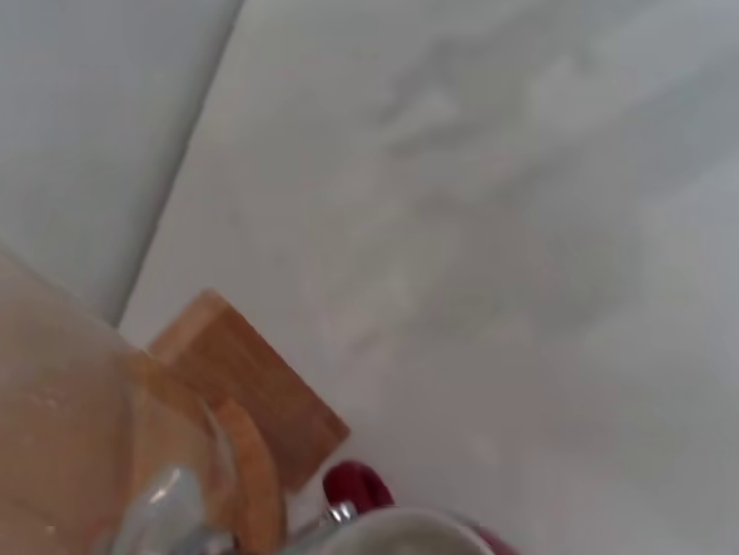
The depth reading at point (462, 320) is 38.4 centimeters.
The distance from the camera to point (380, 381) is 38.1 centimeters.
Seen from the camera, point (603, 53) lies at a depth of 44.5 centimeters.
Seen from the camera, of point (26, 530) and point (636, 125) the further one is point (636, 125).
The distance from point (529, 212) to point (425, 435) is 13.2 centimeters.
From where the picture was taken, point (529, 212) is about 40.5 centimeters away.
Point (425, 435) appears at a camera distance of 36.0 centimeters.
